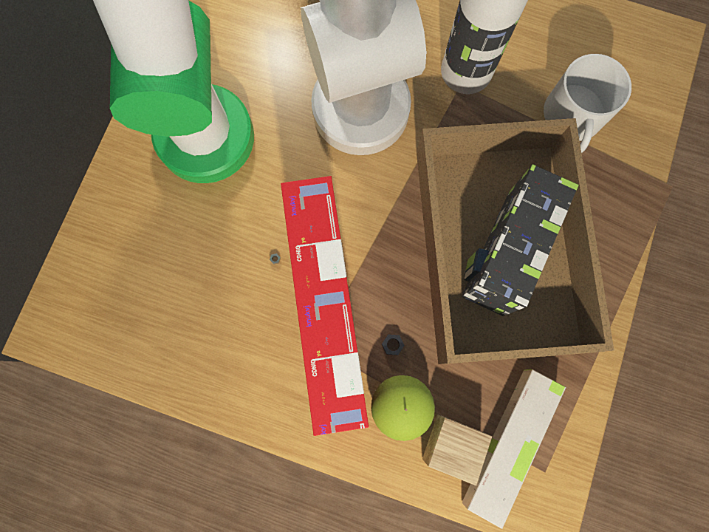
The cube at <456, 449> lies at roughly 64.7 cm from the camera.
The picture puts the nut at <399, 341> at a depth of 71.7 cm.
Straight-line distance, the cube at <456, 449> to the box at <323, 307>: 25.1 cm.
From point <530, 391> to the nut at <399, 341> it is 17.4 cm.
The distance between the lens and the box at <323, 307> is 55.0 cm.
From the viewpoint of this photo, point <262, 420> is 71.2 cm away.
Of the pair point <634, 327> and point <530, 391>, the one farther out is point <634, 327>.
